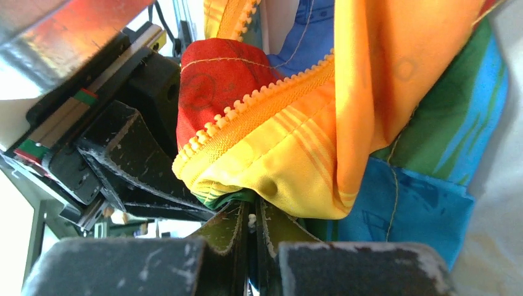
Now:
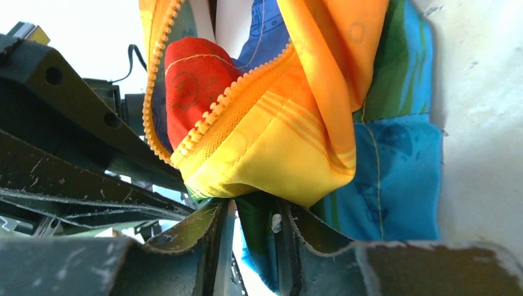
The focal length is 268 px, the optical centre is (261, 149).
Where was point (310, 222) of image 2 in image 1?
on the gripper
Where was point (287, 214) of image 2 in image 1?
on the gripper
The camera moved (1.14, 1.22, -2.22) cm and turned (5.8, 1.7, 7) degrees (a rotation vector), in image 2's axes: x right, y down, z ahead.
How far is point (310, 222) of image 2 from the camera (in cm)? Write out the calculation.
Same point in image 1: it moves with the camera, so can't triangulate
Depth by eye ≈ 8.9 cm
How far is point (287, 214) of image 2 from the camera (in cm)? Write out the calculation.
Same point in image 1: it moves with the camera, so can't triangulate
Depth by eye ≈ 9.8 cm
